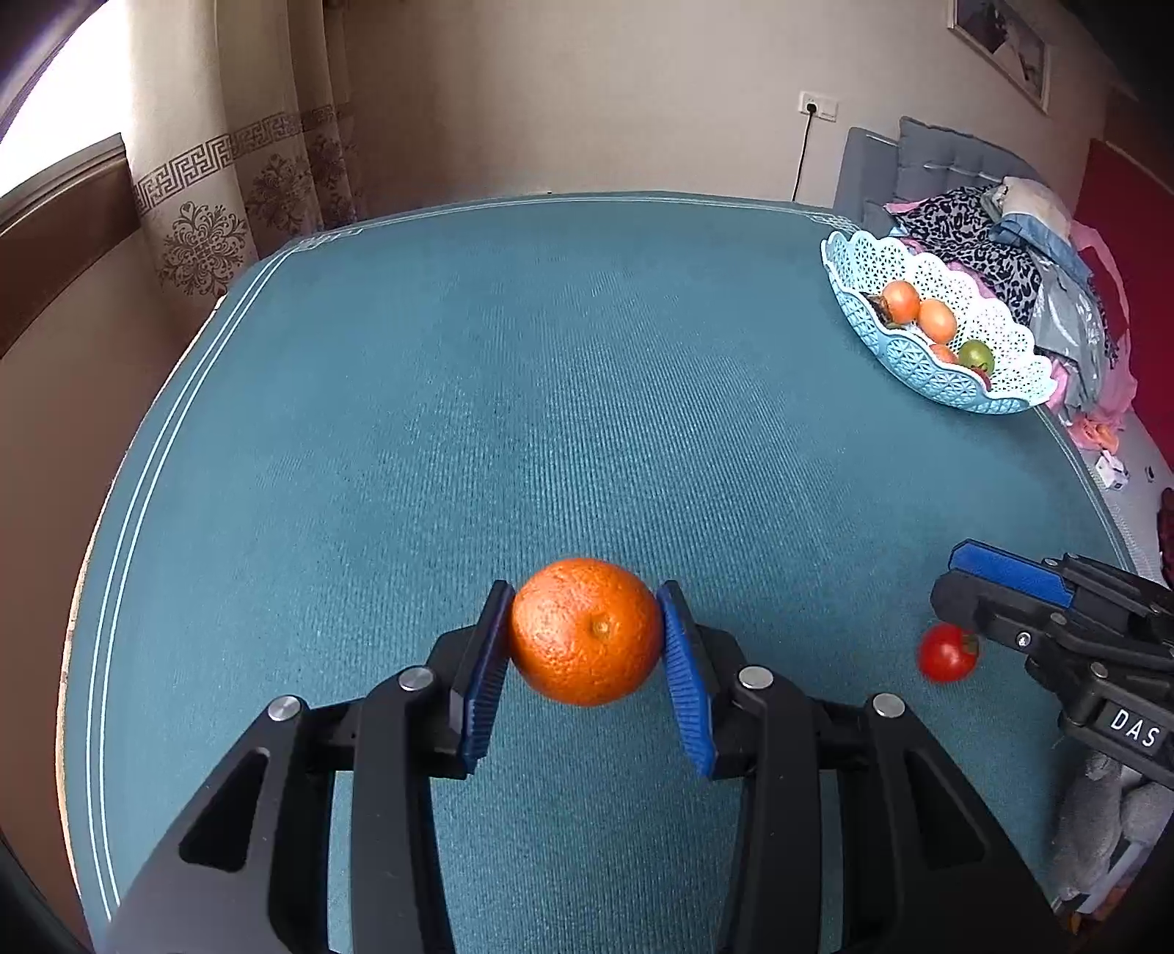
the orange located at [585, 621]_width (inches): 1.4
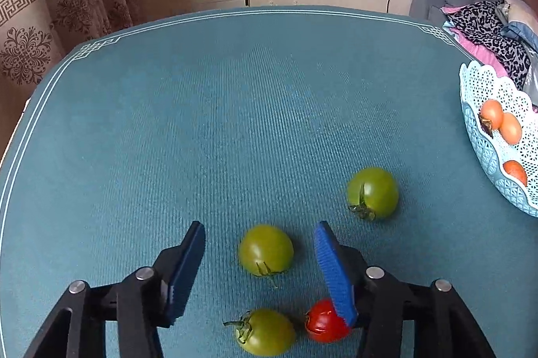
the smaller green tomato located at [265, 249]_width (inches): 1.2
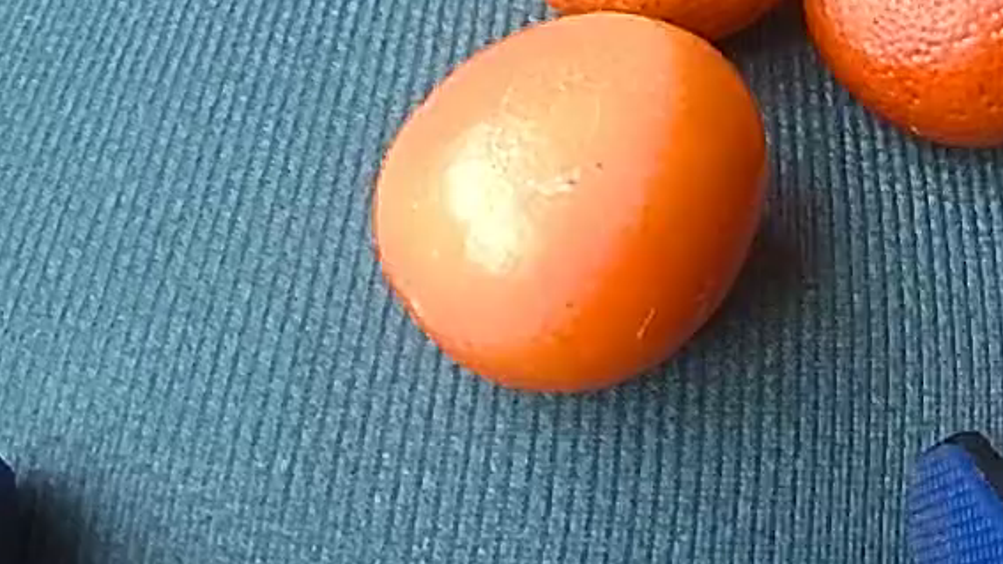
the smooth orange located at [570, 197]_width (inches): 1.5
